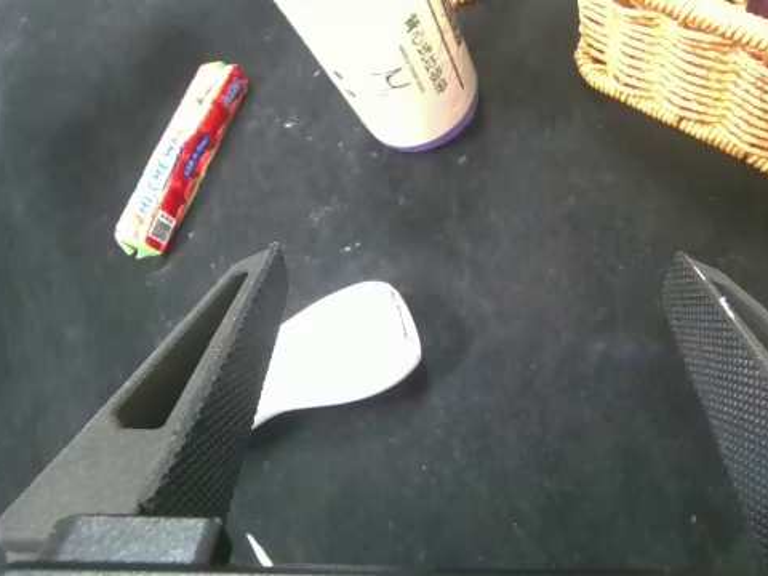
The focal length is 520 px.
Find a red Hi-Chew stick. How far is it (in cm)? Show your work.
Location: (189, 143)
Opposite edges: (132, 253), (230, 66)
Apparent size = √((230 - 132)² + (253 - 66)²) = 211 px
Real size ≈ 13.0 cm
Distance = focal length · real size / apparent size = 520 · 13.0 / 211 = 32.0 cm
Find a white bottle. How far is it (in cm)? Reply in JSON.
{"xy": [388, 47], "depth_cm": 21.1}
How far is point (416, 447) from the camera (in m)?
0.224
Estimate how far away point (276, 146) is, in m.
0.313
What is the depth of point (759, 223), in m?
0.209
